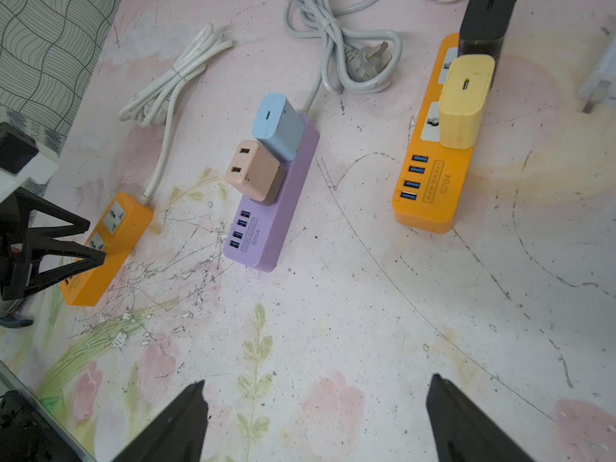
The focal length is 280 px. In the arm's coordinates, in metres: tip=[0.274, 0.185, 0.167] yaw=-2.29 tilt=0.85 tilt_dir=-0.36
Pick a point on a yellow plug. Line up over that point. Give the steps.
Yellow plug: at (467, 84)
Where the gripper would land: (385, 362)
Error right in the picture ≈ 0.079 m
Error up in the picture ≈ 0.170 m
Picture right, in the arm's axes = (cos(yaw), sin(yaw)) = (cos(-2.29), sin(-2.29)) = (-0.659, -0.752)
Picture up, in the arm's axes = (-sin(yaw), cos(yaw)) = (0.752, -0.659)
Move = error right · picture right + error up · picture up = 0.079 · (-0.659, -0.752) + 0.170 · (0.752, -0.659) = (0.076, -0.171) m
Goal = tip + move = (0.274, 0.185) + (0.076, -0.171) = (0.350, 0.014) m
Distance to move = √(0.076² + (-0.171)²) = 0.187 m
Lined up before the move (within 0.02 m)? 0.187 ≥ 0.02, so no
